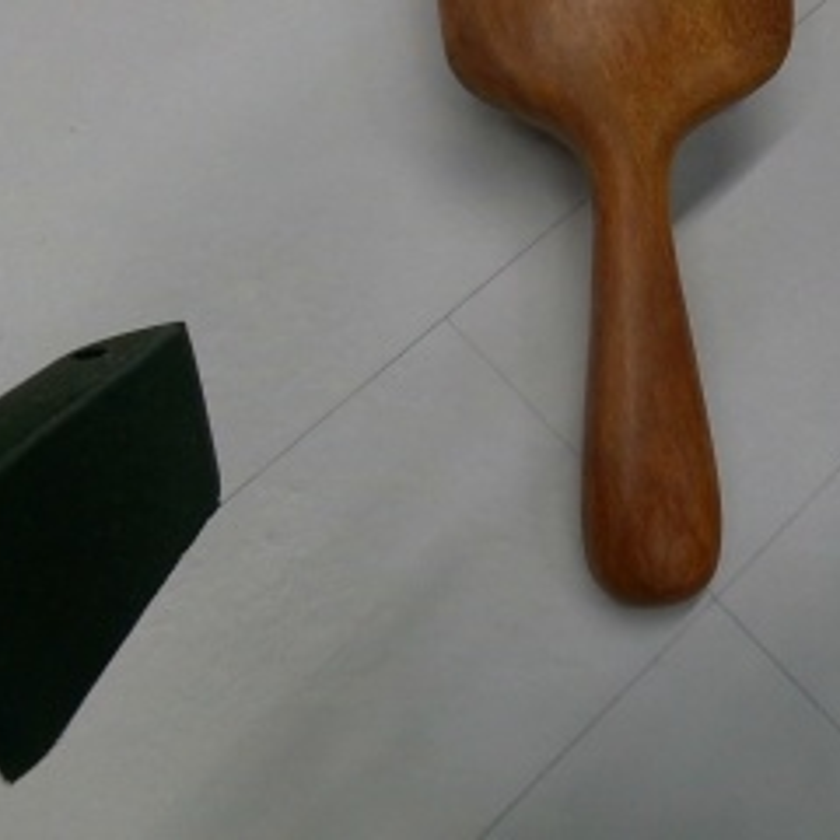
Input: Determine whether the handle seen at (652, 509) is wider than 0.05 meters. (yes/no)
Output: no
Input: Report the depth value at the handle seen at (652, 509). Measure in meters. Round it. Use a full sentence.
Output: In camera coordinates, the handle seen at (652, 509) has a depth of 0.16 meters.
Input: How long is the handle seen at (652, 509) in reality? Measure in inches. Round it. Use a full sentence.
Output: Measured end to end, the handle seen at (652, 509) is approximately 4 inches.
